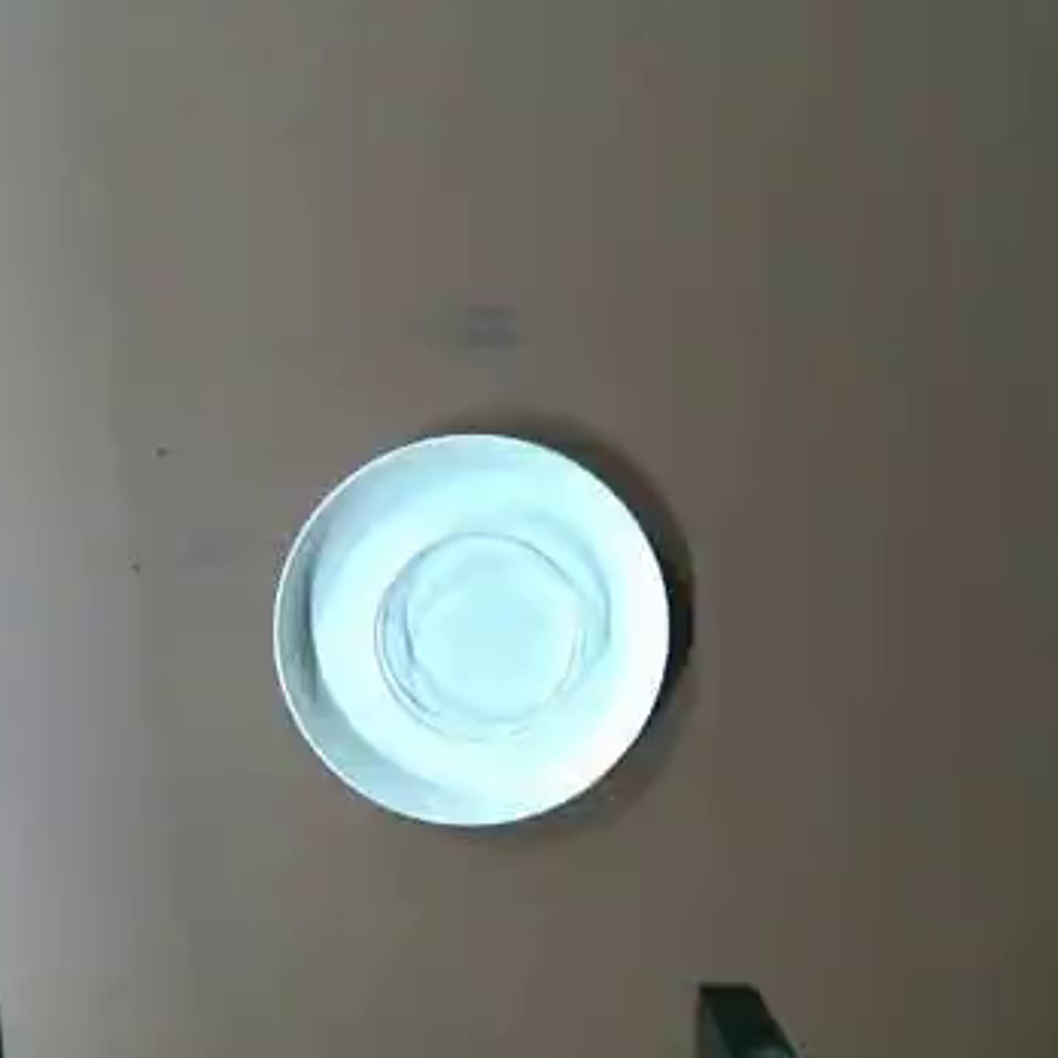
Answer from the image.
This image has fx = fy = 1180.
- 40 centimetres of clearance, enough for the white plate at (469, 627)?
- yes
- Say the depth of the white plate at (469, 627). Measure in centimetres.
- 56.5 centimetres
